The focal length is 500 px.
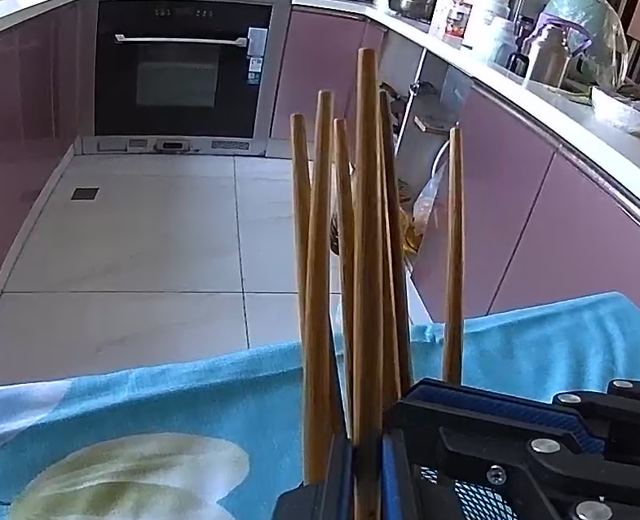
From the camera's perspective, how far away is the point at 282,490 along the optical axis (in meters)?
0.248

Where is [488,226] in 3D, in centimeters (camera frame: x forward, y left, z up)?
(112.8, -39.1, 8.3)

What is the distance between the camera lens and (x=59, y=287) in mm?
1423

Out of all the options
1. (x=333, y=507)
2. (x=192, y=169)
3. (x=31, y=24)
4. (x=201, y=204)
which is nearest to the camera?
(x=333, y=507)

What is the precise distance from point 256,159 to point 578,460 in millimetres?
2362

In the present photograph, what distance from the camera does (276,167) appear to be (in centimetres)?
233.5

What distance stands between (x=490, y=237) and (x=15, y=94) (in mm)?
1465

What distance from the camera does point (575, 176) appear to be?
81.8cm

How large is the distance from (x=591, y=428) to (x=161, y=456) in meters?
0.219

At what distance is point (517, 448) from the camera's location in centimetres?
11.1

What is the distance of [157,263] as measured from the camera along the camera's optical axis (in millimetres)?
1597

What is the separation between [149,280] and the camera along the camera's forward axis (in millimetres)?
1524

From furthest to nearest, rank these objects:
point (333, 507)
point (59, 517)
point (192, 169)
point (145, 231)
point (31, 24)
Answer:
point (192, 169), point (145, 231), point (31, 24), point (59, 517), point (333, 507)

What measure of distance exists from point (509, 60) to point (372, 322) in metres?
1.236

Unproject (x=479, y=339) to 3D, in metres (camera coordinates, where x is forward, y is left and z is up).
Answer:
(0.376, -0.125, -0.061)

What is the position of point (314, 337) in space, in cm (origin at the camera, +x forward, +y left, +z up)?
(13.7, 0.2, -2.1)

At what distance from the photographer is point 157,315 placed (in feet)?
4.595

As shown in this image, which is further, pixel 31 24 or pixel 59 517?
pixel 31 24

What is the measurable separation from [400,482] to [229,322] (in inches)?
53.98

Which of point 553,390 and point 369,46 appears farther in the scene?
point 369,46

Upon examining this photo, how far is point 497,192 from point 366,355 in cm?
106.0

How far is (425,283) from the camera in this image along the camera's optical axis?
145.8 cm

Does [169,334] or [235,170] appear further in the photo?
[235,170]
